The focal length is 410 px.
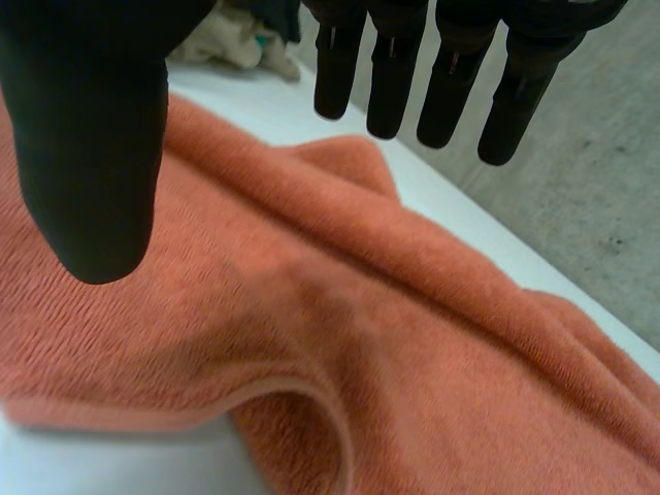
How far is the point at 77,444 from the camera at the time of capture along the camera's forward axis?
146 mm

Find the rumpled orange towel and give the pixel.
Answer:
[413,341]

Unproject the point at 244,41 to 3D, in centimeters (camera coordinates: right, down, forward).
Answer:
(-10.2, -25.4, 50.7)

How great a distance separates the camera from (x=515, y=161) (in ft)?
1.92

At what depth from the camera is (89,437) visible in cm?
14.9

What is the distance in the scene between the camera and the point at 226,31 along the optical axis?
0.48m

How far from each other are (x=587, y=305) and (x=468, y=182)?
243 mm

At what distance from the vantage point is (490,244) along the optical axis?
53.7 centimetres

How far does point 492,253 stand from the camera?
52.4 cm

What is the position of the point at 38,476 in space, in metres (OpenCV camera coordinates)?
(-0.097, 0.078, 0.135)

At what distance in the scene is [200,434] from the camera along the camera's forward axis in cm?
16.5

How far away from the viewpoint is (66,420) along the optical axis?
14.5cm
